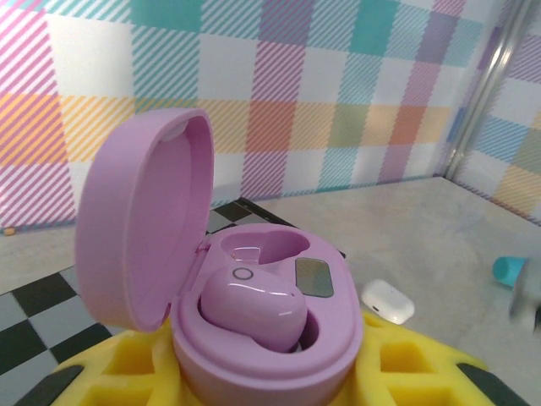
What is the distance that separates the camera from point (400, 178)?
813mm

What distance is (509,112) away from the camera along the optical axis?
29.94 inches

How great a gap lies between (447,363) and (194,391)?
47 millimetres

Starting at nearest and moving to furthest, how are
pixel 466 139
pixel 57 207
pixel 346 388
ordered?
1. pixel 346 388
2. pixel 57 207
3. pixel 466 139

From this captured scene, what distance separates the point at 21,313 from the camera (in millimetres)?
272

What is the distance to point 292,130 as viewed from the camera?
1.947 ft

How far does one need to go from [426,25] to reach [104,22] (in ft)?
1.850

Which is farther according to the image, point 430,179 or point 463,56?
point 430,179

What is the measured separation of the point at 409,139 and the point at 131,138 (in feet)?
2.639

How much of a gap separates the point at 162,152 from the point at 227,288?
0.120 ft

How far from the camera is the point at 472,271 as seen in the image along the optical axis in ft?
1.614

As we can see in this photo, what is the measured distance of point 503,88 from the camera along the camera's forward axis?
765mm

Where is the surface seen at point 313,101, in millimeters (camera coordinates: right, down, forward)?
(84, -181, 584)

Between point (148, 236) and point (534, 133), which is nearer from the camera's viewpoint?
point (148, 236)

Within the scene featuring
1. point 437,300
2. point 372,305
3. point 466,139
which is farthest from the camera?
point 466,139

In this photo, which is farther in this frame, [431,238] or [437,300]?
[431,238]

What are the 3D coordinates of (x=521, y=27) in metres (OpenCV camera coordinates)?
(0.543, -0.375, 0.700)

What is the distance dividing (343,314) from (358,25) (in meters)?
0.604

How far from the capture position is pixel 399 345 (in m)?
0.067

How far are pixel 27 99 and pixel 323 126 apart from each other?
455mm

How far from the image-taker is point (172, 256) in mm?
87

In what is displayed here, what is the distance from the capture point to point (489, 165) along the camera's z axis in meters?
0.810

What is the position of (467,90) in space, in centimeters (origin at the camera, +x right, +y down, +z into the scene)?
(47.8, -27.1, 78.1)
